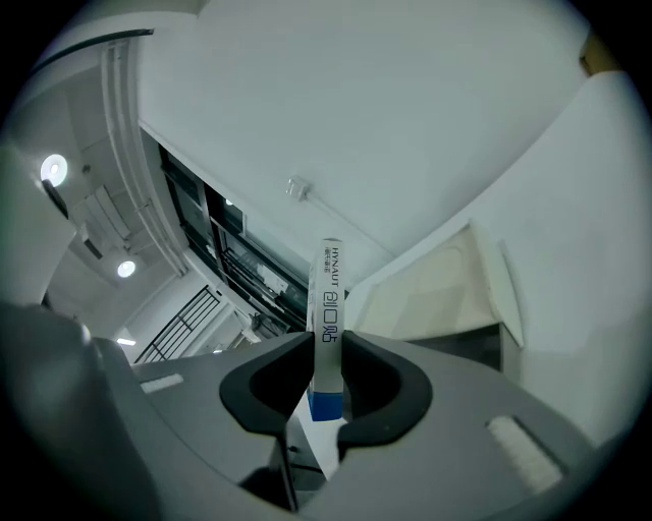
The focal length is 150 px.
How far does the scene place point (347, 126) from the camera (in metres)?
0.401

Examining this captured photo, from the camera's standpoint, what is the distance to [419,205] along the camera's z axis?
0.454 meters

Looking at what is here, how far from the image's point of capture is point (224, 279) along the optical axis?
341.3cm

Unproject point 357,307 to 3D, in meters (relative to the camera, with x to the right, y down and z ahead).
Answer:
(0.121, 0.210, 0.608)

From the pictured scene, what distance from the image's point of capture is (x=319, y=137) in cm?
46.4

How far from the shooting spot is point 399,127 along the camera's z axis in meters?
0.339

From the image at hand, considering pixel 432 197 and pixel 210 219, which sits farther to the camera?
pixel 210 219

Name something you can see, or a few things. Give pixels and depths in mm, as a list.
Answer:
- small package (328, 306): 106 mm

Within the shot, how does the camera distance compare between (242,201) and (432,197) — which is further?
(242,201)

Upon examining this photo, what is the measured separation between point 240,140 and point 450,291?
3.136ft

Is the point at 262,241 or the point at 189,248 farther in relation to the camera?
the point at 189,248

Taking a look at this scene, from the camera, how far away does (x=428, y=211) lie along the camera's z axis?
1.472ft

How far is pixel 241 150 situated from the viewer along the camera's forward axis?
0.633 m

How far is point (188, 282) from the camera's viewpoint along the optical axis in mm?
3969

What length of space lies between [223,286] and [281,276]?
291.5 centimetres

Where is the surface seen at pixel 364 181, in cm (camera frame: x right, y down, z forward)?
(12.8, -26.4, 49.9)

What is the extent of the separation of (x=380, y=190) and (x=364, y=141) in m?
0.170

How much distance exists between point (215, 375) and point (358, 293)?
710mm
